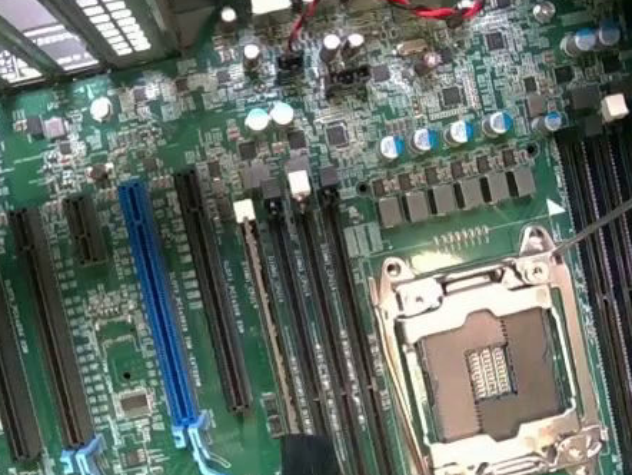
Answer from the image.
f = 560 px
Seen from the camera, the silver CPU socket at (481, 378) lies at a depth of 22.3 centimetres.
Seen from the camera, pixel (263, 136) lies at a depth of 21.0 centimetres.
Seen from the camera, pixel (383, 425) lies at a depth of 21.5 centimetres.
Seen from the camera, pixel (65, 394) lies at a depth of 19.9 centimetres.
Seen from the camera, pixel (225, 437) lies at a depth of 21.2 centimetres.
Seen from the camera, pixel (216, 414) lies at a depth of 21.2 centimetres.
